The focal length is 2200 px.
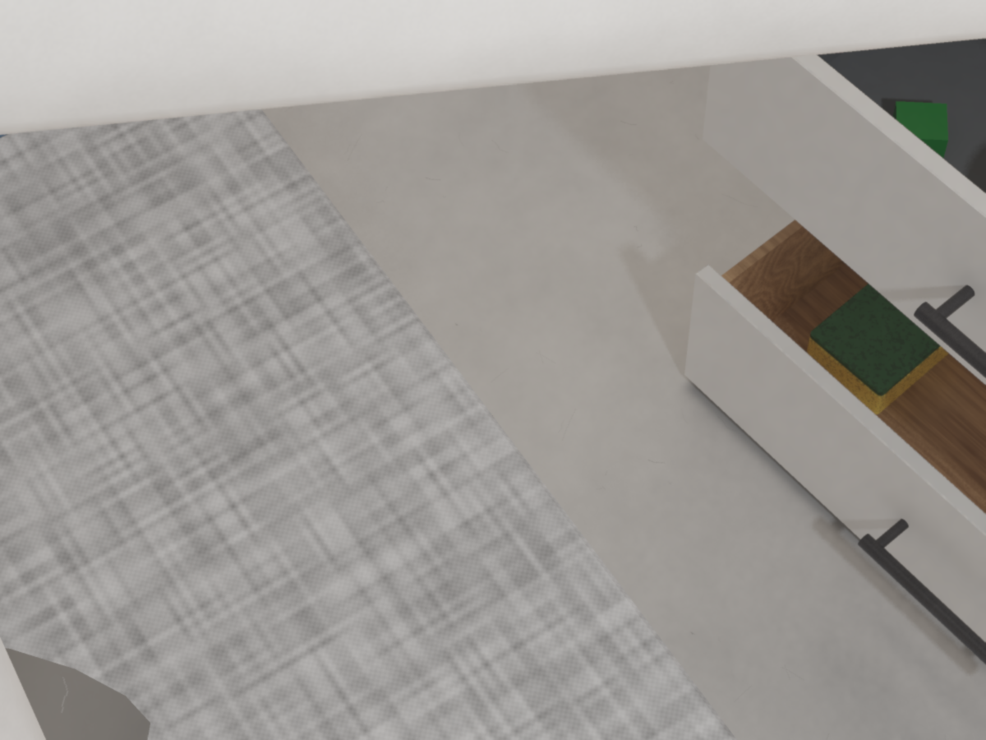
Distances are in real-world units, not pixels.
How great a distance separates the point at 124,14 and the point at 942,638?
128.9cm

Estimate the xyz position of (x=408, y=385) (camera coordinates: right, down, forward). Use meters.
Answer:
(-0.035, 0.006, 0.902)

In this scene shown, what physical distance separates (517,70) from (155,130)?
59.7cm

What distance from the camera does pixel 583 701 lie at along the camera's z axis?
82.8 cm

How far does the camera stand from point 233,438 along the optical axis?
890 mm

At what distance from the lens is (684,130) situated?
1781mm

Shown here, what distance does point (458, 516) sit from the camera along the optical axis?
87.0 centimetres

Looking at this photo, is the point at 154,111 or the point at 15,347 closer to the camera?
the point at 154,111

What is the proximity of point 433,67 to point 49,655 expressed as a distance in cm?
51.1

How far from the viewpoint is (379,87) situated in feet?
1.253

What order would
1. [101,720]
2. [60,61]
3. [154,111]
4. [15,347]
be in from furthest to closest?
[15,347], [101,720], [154,111], [60,61]

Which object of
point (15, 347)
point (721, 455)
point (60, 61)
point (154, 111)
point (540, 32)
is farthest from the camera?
point (721, 455)

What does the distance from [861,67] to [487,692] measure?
711 millimetres

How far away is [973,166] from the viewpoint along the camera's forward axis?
1378 mm

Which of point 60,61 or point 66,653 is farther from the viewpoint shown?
point 66,653

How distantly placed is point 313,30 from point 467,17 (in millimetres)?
31

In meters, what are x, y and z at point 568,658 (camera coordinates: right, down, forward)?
(0.029, 0.110, 0.838)

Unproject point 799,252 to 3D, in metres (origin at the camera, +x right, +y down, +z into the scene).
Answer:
(0.226, -0.086, 1.615)

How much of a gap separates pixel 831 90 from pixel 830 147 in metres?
0.047

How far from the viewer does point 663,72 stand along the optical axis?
181.2 centimetres

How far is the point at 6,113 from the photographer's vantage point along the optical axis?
0.339m

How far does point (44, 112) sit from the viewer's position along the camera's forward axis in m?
0.343

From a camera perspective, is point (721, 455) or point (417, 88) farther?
point (721, 455)
